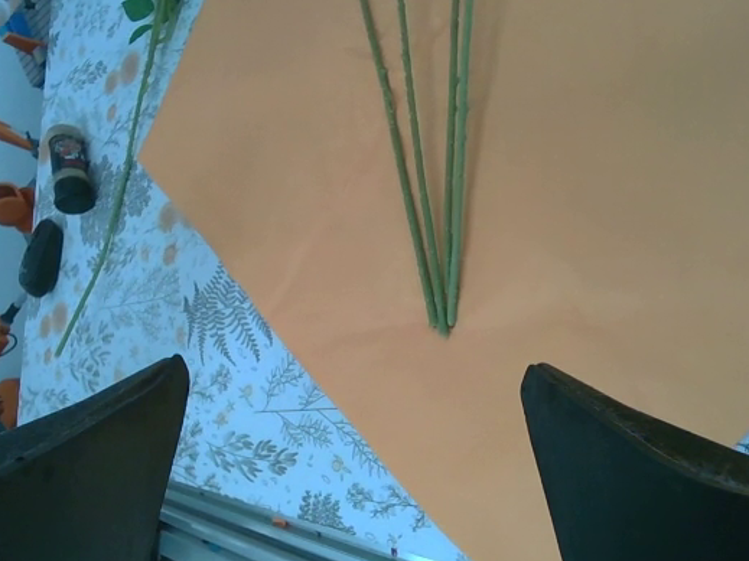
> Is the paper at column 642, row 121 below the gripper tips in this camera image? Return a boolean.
False.
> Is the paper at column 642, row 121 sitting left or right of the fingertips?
Right.
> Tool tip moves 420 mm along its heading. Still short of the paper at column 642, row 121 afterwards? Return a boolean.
False
